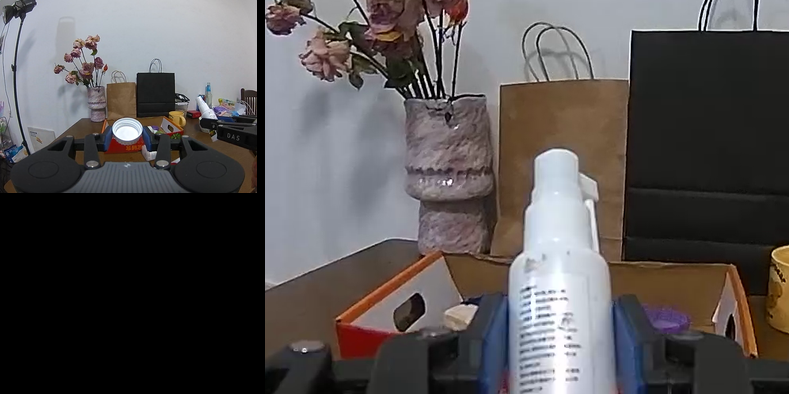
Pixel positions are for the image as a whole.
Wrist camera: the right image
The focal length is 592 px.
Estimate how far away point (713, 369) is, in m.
0.086
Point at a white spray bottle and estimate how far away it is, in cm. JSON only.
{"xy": [559, 310], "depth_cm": 13.0}
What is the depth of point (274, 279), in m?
1.145
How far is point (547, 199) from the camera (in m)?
0.159
